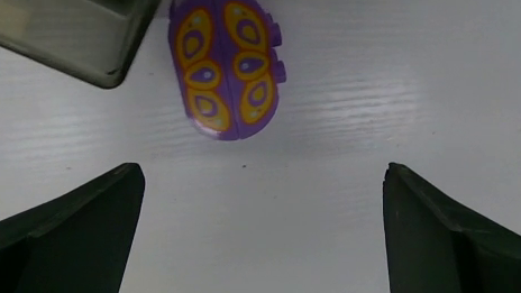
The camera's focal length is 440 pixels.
Are my fingertips within 70 millimeters of the purple lego at (225, 38)?
yes
